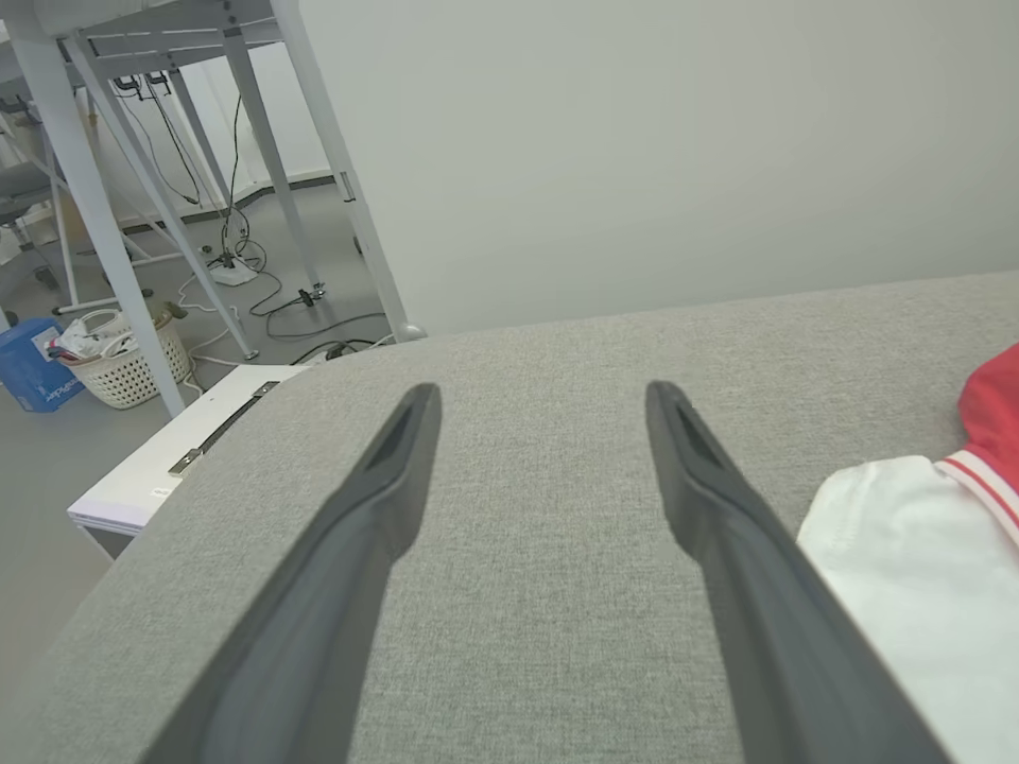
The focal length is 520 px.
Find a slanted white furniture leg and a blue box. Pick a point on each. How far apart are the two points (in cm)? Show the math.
Slanted white furniture leg: pixel (34, 46), depth ≈ 71.1 cm
Blue box: pixel (38, 380), depth ≈ 125.2 cm
Offset in the image plane ≈ 70.6 cm
Depth offset = 125.2 − 71.1 = 54.1 cm
Straight-line distance = √(offset in the image plane² + depth offset²) = √(70.6² + 54.1²) = 88.9 cm
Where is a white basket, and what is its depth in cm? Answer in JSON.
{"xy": [119, 380], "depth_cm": 117.2}
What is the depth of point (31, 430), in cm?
123.6
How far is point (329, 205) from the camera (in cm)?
258.5
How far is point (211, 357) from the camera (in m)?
1.337
